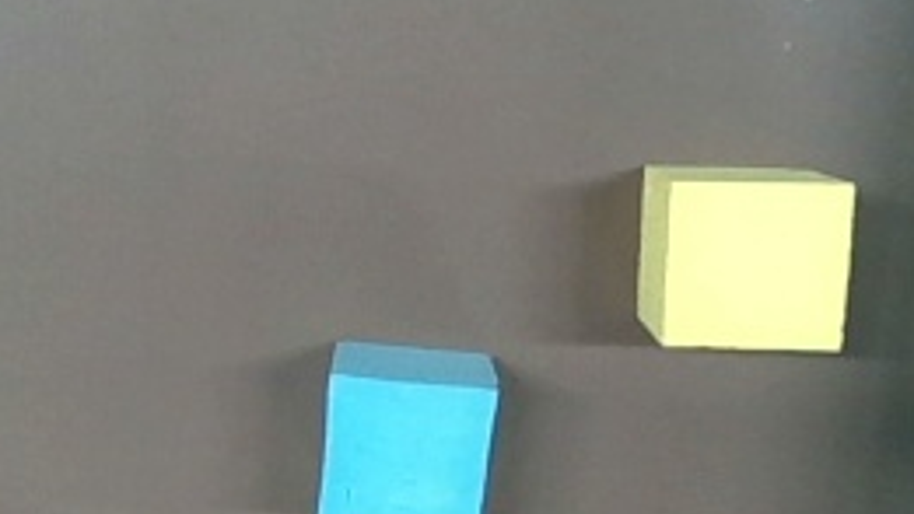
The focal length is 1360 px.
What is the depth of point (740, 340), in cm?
48.1
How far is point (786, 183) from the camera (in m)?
0.467
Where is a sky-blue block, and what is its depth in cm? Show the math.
Position in the image: (411, 410)
Endpoints: (327, 433), (488, 450)
Size in the image = √((488 - 327)² + (450 - 433)²) = 162 px
True size ≈ 5.9 cm
Depth = focal length × true size / size in the image = 1360 × 5.9 / 162 = 49.5 cm
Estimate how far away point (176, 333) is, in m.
0.545
